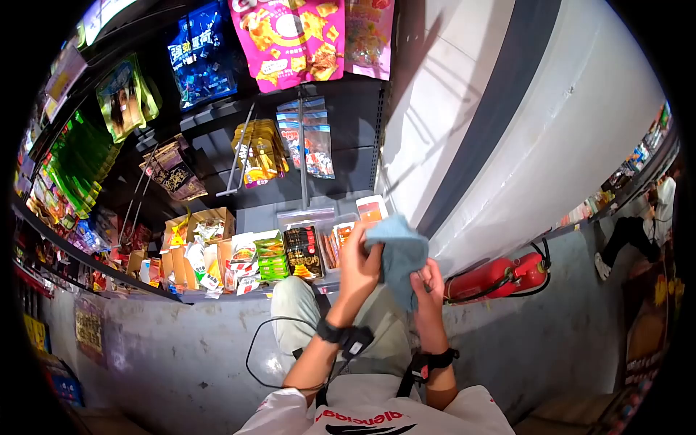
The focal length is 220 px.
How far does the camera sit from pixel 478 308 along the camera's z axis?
35.01 inches

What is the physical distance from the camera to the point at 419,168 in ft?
1.814

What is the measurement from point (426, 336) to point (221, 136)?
2.529 feet

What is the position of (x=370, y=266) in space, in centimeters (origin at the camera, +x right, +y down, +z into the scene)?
(2.8, 6.2, 33.9)

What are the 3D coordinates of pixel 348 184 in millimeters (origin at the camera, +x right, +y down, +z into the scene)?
(-13, -183, 960)

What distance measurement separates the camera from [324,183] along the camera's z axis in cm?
92.1

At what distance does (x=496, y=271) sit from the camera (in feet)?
1.916

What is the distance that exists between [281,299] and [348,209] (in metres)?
0.472

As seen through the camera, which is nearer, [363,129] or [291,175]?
[363,129]

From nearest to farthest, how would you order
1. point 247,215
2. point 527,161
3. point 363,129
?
point 527,161 → point 363,129 → point 247,215

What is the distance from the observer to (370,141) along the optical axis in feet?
2.448

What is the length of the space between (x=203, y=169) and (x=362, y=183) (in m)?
0.661

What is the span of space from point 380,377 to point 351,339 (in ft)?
0.976

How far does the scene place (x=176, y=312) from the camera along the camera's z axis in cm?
86.2

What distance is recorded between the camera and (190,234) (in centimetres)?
80.5

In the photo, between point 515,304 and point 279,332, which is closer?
point 279,332

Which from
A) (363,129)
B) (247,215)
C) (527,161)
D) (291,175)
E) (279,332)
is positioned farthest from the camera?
(247,215)

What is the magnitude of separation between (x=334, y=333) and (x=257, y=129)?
18.46 inches

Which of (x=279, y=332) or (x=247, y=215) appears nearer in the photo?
(x=279, y=332)

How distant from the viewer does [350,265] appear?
13.42 inches

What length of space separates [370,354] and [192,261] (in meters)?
0.756

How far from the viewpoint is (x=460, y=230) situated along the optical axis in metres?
0.398

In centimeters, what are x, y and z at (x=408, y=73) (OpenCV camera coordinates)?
(14.8, -40.3, 47.0)
